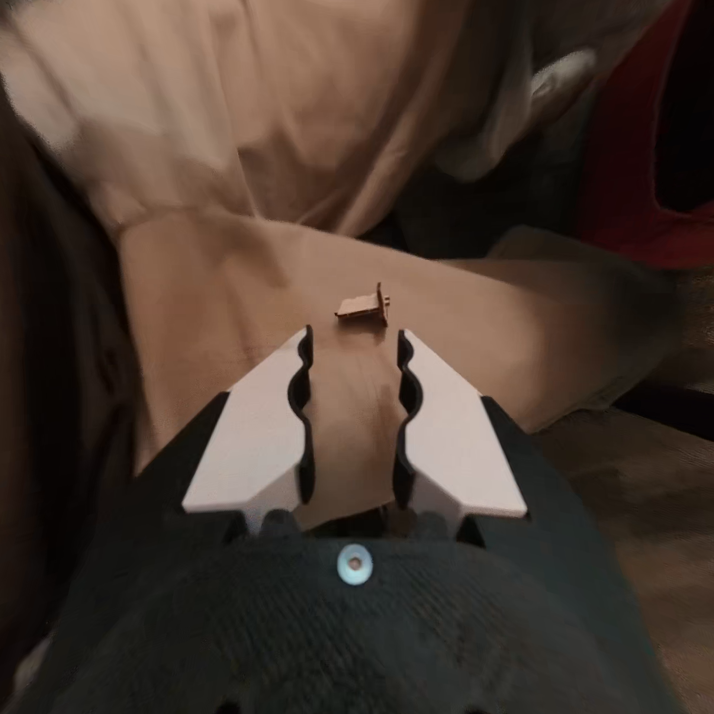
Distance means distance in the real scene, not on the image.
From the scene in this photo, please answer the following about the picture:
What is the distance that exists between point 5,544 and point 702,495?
1276 mm

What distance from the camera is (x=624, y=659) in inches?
1.69

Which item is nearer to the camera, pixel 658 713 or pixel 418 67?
pixel 658 713

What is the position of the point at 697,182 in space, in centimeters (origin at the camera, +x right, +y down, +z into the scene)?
(56.9, -29.3, 50.1)

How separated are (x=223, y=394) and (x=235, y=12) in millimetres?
261

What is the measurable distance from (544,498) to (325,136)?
27.1 cm

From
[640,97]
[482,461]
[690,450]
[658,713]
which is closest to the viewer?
[658,713]

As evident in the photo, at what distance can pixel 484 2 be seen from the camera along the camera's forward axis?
239 millimetres

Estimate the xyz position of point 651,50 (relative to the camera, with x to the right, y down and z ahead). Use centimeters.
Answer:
(52.1, -54.2, 53.1)

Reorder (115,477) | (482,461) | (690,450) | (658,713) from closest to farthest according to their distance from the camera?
(658,713) < (482,461) < (115,477) < (690,450)

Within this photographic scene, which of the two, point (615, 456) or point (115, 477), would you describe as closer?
point (115, 477)

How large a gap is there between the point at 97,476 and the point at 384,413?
169 mm

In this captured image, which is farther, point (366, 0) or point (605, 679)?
point (366, 0)

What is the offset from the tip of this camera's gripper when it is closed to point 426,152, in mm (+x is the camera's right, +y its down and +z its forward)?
(69, -190, 146)

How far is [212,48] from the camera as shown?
0.194m

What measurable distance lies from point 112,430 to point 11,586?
7.0 centimetres

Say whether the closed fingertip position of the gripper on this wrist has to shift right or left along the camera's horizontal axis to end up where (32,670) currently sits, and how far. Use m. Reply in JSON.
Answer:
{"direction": "left", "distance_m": 0.179}

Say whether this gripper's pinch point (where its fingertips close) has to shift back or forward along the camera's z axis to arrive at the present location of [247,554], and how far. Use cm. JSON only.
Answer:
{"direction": "back", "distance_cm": 10.2}

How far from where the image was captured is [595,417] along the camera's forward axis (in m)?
0.788

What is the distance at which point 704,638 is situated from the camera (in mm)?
829

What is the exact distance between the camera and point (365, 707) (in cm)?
3.7

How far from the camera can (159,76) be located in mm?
188

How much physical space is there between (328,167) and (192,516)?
263mm

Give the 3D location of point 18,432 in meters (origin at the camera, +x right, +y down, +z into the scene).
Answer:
(-0.139, 0.031, 0.123)

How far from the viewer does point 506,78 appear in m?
0.309

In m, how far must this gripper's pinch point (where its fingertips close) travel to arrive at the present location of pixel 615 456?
0.979

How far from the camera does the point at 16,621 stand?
127 millimetres
